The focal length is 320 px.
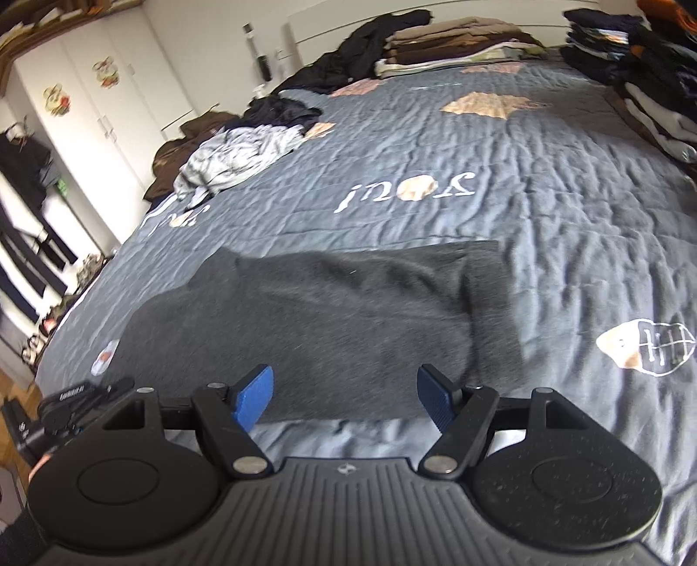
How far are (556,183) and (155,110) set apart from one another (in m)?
2.502

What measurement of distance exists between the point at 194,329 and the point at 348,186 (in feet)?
1.047

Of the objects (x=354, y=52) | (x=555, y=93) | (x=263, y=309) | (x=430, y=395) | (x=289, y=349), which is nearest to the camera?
(x=430, y=395)

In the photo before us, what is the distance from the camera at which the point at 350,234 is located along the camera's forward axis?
0.407 metres

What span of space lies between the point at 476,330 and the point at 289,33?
208.0 cm

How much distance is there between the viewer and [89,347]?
465mm

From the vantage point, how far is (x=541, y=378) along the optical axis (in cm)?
20.0

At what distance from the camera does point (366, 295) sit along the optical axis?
0.959ft

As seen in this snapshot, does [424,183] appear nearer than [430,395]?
No

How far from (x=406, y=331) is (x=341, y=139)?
59.2cm

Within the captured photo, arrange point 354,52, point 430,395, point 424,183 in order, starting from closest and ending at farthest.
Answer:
point 430,395 < point 424,183 < point 354,52

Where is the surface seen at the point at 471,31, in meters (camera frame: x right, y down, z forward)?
(0.506, -1.048, 0.902)

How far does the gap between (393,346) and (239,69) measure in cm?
231.5

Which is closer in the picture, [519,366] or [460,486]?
[460,486]

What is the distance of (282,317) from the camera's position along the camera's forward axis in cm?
30.1

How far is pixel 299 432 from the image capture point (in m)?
0.236

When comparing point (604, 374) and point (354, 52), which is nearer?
point (604, 374)

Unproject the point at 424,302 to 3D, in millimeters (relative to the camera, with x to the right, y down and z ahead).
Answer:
(66, 7, 266)

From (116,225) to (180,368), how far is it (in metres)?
1.943

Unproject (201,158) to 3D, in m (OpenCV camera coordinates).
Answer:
(-0.373, -0.352, 0.733)

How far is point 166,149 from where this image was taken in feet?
4.258

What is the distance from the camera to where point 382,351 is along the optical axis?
0.242m

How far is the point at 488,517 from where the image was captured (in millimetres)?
43
